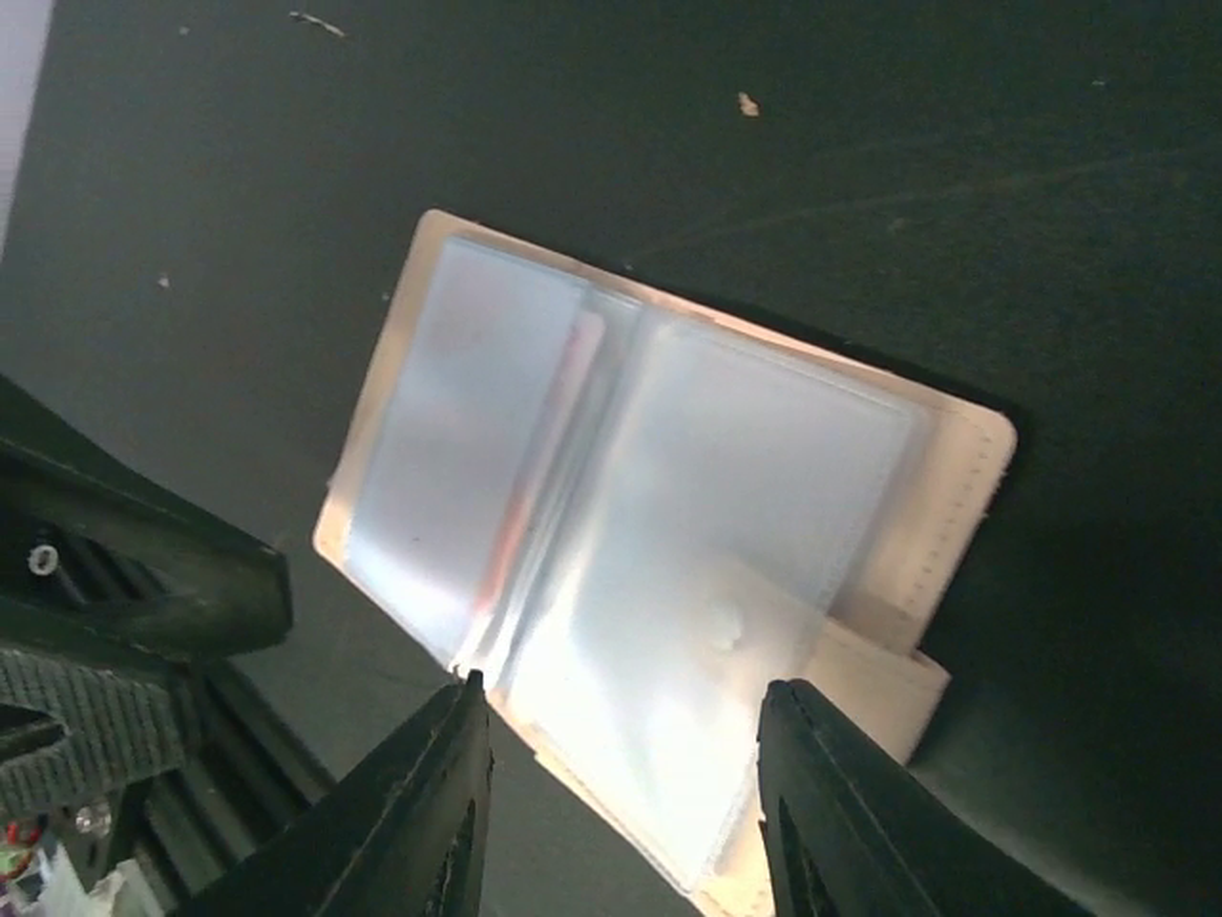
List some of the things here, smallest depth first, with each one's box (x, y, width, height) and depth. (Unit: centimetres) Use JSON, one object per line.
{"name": "black plastic part", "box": [0, 378, 292, 281], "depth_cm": 11.7}
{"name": "translucent plastic sheet", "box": [344, 239, 580, 651], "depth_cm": 15.5}

